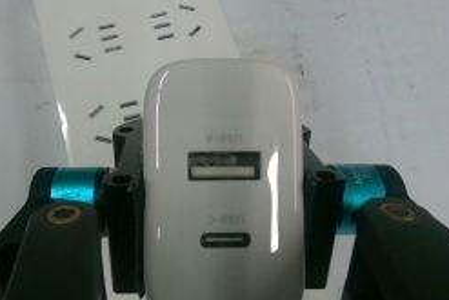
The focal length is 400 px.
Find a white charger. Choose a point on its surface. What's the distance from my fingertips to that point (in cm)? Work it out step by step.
Where the fingertips would meet: pixel (206, 202), depth ≈ 11.2 cm
White charger: pixel (220, 195), depth ≈ 9.1 cm
Forward = object depth − fingertip depth = 9.1 − 11.2 = -2.1 cm
Right of the fingertips ≈ 0.2 cm
Down from the fingertips ≈ -0.3 cm
Total distance = √(forward² + right² + down²) = √((-2.1)² + 0.2² + (-0.3)²) = 2.1 cm
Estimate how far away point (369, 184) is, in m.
0.093
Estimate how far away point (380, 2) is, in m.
0.229
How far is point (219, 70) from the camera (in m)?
0.095
